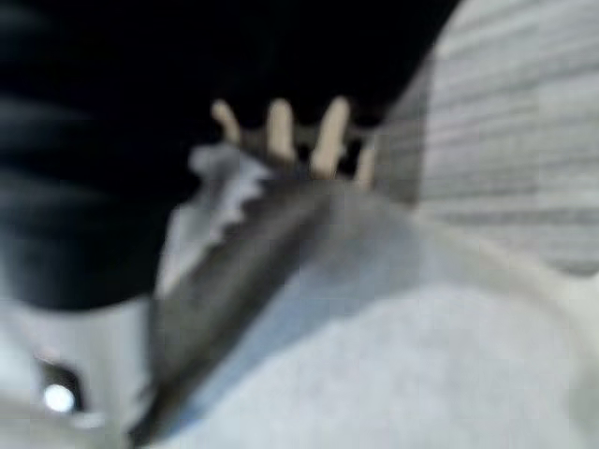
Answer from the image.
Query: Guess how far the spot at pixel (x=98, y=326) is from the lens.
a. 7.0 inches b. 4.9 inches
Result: b.
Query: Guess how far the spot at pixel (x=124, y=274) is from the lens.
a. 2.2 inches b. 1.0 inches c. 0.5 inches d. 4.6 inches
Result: d.
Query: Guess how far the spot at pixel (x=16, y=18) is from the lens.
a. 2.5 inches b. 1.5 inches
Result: a.
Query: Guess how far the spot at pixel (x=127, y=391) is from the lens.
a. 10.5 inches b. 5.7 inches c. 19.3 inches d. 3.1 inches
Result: b.
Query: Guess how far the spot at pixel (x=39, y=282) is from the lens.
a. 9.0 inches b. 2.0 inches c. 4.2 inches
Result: c.
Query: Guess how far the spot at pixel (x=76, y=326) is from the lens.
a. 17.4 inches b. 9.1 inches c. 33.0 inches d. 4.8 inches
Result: d.
